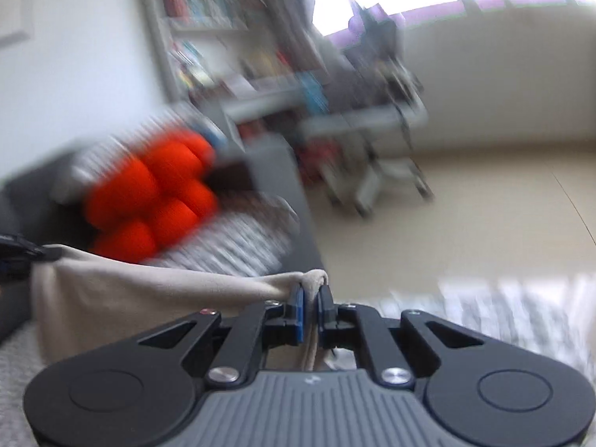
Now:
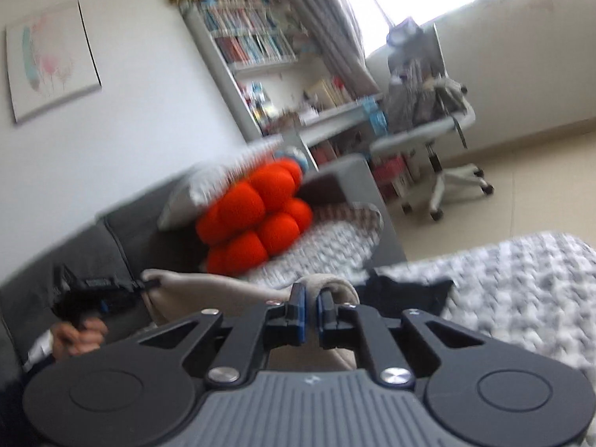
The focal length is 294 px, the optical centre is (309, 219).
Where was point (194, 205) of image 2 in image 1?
[83, 182]
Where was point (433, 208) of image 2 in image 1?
[361, 204]
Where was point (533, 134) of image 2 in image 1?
[482, 141]
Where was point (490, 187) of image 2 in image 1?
[427, 189]
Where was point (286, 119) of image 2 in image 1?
[216, 89]
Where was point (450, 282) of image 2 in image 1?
hidden
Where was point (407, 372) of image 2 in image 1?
on the gripper
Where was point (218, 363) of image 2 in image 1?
on the gripper
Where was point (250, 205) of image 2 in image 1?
[141, 187]
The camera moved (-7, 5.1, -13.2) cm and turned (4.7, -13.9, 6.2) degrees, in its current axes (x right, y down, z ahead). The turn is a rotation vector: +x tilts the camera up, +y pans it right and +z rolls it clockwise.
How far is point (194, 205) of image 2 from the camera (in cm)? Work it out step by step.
Match in image 1: (83, 182)
Lens distortion: too large to triangulate
Depth ≈ 75.7 cm
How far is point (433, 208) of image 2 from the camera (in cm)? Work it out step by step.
Match in image 1: (361, 204)
Lens distortion: too large to triangulate
Depth ≈ 143.8 cm
